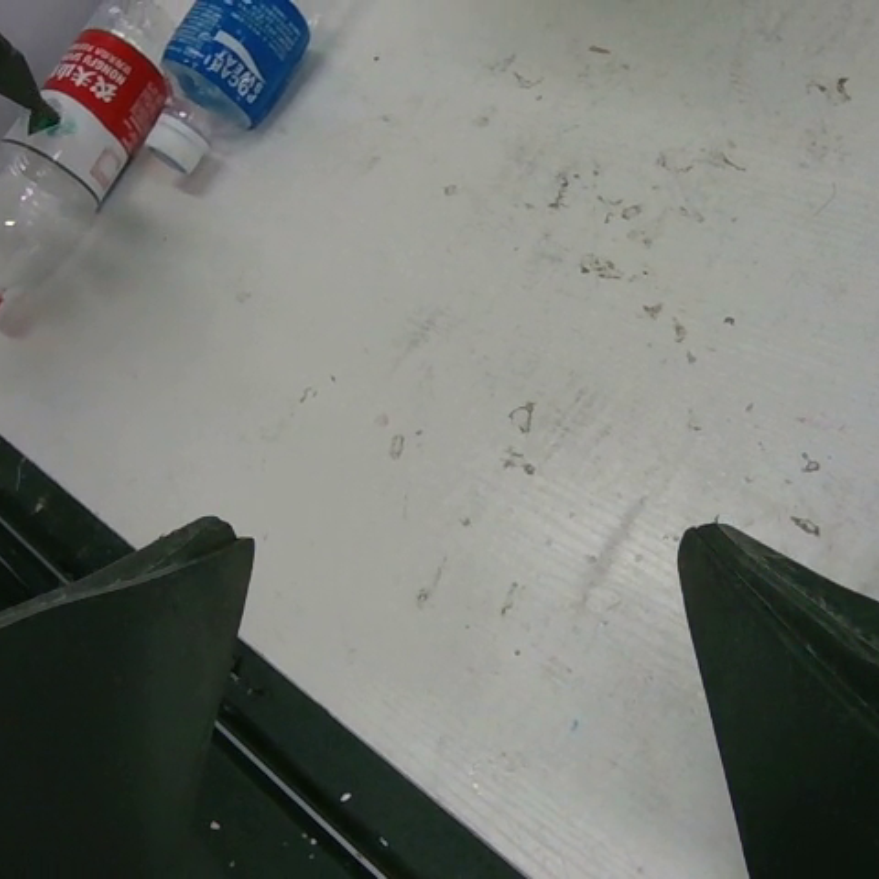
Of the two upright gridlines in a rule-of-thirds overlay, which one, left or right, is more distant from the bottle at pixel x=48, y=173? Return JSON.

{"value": "right"}

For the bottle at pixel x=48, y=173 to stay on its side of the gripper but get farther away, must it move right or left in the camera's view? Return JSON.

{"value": "left"}

